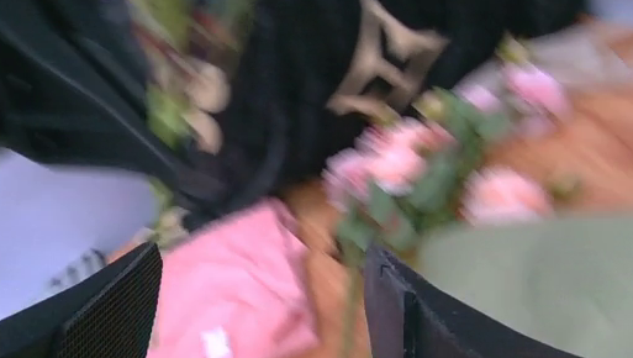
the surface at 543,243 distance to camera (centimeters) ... 46.2
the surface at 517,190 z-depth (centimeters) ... 50.3
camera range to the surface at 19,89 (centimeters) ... 22.1
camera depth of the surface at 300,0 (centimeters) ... 56.5
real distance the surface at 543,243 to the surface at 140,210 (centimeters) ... 60.0
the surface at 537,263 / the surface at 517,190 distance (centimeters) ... 7.7
